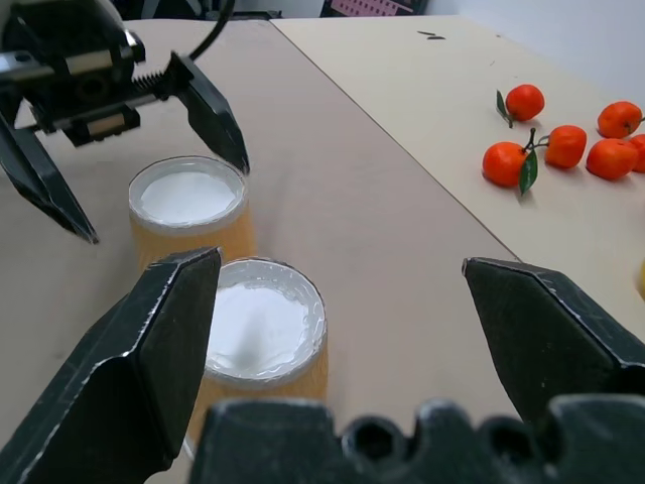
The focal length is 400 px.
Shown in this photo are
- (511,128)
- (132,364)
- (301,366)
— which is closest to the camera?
(132,364)

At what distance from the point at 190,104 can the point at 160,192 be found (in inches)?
2.25

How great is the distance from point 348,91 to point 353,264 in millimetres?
287

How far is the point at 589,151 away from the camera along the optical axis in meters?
0.413

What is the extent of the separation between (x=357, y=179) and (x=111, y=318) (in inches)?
12.52

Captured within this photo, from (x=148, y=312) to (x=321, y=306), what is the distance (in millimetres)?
97

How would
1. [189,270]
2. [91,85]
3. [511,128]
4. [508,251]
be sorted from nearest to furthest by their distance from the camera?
[189,270]
[91,85]
[508,251]
[511,128]

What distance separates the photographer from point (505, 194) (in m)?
0.369

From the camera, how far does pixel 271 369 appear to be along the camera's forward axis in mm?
133

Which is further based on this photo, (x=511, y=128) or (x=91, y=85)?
(x=511, y=128)

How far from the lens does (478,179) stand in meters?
0.382

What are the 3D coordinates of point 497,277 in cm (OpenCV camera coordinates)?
(3.9, 0.8, 8.7)

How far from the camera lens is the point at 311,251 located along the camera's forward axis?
0.947ft

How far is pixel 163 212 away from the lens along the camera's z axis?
0.609 feet

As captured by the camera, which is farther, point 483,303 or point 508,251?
point 508,251

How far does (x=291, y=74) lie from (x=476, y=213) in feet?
1.023

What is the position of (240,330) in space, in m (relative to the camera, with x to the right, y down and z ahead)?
(-0.028, 0.033, 0.145)

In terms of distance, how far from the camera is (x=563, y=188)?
386mm

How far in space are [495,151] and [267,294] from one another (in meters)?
0.299

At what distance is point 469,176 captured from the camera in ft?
1.258

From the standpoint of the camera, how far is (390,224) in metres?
0.325

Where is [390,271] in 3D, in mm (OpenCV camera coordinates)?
(51, 22, 283)

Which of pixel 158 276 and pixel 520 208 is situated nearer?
pixel 158 276
